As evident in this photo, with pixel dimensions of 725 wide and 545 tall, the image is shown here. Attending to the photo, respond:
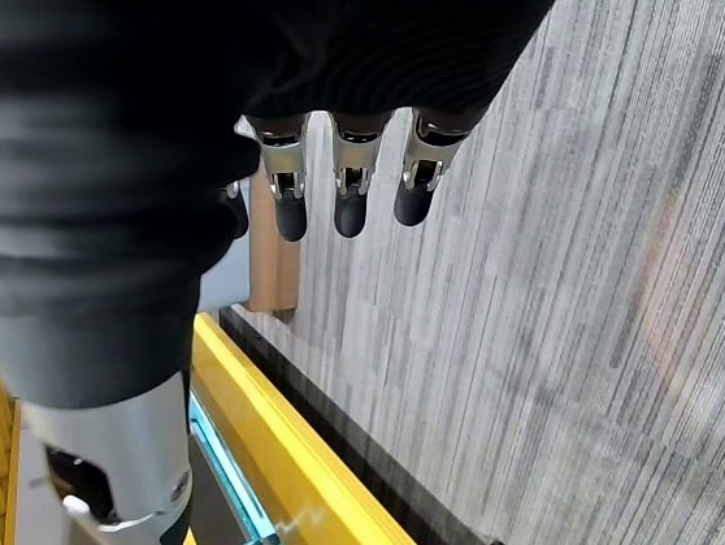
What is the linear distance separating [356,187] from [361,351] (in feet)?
2.389

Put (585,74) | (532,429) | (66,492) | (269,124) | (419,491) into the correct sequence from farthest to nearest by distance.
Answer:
1. (419,491)
2. (532,429)
3. (585,74)
4. (269,124)
5. (66,492)

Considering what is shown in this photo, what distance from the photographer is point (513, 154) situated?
1.850ft

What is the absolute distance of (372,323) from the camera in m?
0.827

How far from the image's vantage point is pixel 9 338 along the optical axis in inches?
1.98

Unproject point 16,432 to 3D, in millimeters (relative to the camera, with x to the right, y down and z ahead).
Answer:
(-1025, 472, 1117)

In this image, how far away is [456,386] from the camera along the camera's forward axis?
673 mm

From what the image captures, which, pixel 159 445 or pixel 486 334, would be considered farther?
pixel 486 334

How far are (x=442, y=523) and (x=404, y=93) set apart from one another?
0.814m

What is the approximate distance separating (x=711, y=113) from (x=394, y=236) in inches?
17.30

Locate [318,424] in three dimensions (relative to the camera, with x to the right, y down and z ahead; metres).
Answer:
(-0.113, 0.396, 1.041)

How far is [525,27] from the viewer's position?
76mm

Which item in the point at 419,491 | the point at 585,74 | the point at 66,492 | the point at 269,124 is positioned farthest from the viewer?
the point at 419,491

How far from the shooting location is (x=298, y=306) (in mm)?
1067

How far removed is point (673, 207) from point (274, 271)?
2.513 feet

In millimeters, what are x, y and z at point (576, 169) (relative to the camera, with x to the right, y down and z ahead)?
(246, -118, 507)

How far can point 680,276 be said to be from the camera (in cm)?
44.1

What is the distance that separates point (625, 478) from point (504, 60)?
1.873 feet

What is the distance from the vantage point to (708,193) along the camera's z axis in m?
0.419

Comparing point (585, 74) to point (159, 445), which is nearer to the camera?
point (159, 445)

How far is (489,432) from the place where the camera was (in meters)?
0.630

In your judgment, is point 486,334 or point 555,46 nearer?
point 555,46

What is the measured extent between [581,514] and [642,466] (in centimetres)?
11.2
